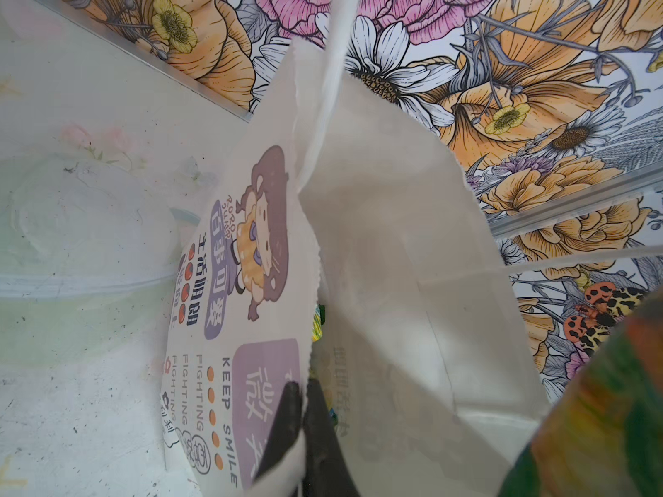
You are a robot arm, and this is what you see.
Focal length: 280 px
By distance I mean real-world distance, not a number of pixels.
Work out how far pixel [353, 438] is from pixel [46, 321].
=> 0.285 m
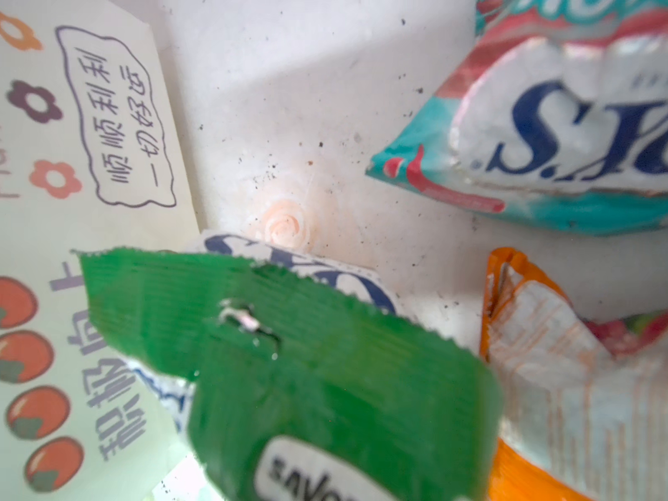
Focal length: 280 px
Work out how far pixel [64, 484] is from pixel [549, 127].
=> 0.173 m
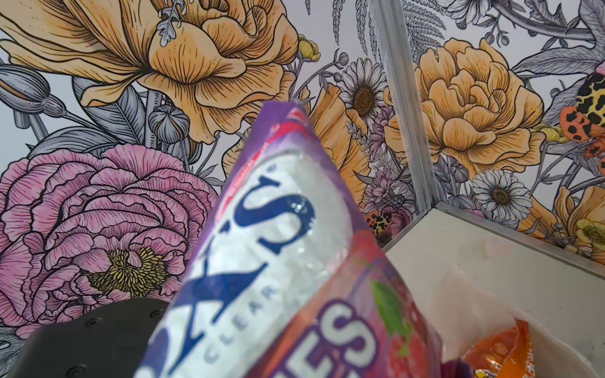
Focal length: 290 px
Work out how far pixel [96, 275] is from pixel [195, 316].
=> 0.517 m
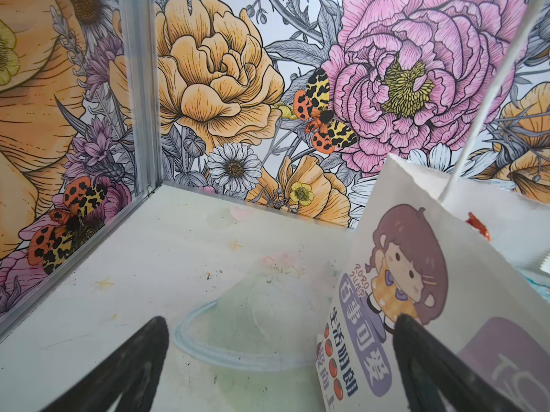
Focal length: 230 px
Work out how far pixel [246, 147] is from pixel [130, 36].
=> 0.267 m
